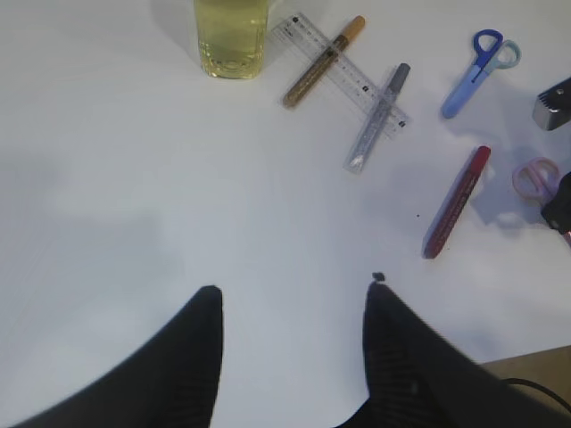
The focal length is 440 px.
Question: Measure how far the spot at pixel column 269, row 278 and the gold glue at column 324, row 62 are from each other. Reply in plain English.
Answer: I'd say 21.9 cm.

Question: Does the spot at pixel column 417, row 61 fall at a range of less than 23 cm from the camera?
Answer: no

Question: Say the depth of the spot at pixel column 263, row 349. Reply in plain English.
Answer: Estimated at 36.8 cm.

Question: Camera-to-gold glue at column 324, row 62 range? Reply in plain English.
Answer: Roughly 43.8 cm.

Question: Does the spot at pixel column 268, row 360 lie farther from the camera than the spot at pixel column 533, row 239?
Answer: no

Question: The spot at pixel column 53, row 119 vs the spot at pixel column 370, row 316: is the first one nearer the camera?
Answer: no

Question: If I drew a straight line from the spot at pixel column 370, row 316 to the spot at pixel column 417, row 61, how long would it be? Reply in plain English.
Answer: Around 41.2 cm.

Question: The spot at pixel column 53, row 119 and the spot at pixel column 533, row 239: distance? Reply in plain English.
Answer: Approximately 46.1 cm.

